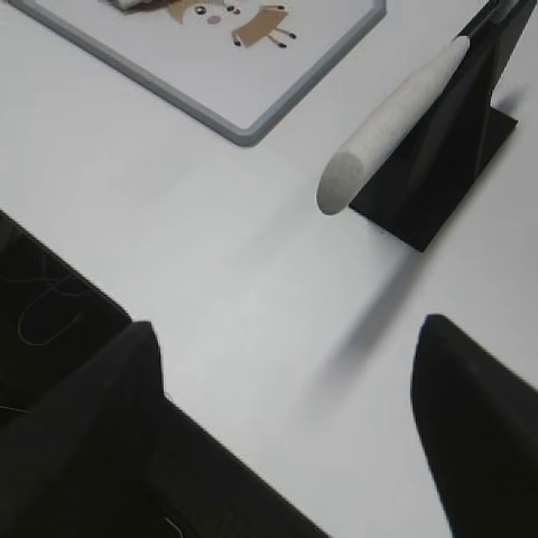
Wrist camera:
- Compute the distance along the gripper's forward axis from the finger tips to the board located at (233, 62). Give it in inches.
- Estimated 15 in.
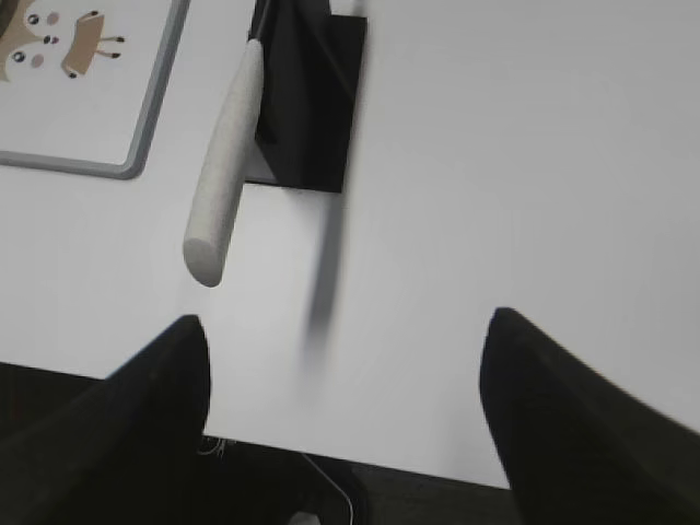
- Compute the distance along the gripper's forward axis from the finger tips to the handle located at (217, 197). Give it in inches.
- Estimated 6 in.
